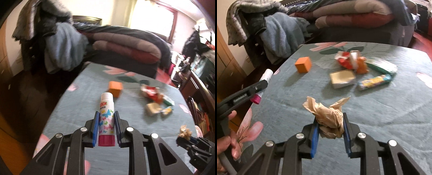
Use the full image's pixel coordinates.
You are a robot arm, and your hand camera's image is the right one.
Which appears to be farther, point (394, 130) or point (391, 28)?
point (391, 28)

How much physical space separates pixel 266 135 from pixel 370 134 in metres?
0.22

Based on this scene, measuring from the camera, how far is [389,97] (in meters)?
0.18

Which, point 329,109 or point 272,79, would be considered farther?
point 272,79

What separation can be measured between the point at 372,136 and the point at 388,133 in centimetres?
2.8

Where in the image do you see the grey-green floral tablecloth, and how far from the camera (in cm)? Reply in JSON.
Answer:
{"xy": [389, 113], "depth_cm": 15.7}

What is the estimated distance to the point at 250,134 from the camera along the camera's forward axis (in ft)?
0.69

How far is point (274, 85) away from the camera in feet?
1.04

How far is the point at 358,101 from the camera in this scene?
196mm

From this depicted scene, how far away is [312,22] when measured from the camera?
0.76 meters

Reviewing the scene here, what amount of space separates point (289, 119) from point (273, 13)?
802mm

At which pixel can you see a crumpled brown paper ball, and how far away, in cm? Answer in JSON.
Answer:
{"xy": [329, 116], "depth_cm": 9.6}

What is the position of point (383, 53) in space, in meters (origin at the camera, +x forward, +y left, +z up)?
(0.279, -0.190, 0.112)

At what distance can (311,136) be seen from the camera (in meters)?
0.08

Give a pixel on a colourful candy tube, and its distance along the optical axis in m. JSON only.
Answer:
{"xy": [374, 81], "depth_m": 0.204}

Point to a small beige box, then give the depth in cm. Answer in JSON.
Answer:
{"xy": [342, 79], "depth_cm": 22.3}

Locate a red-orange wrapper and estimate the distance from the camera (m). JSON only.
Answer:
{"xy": [351, 61], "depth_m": 0.230}

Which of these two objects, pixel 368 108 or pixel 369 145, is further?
pixel 368 108

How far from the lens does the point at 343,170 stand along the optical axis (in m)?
0.12

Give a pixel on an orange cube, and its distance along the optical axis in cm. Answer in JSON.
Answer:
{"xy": [303, 65], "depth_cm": 29.2}

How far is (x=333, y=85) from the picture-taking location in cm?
24.2

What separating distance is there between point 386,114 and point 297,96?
207 millimetres

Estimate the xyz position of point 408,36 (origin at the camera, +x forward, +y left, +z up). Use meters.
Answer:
(0.710, -0.884, 0.564)
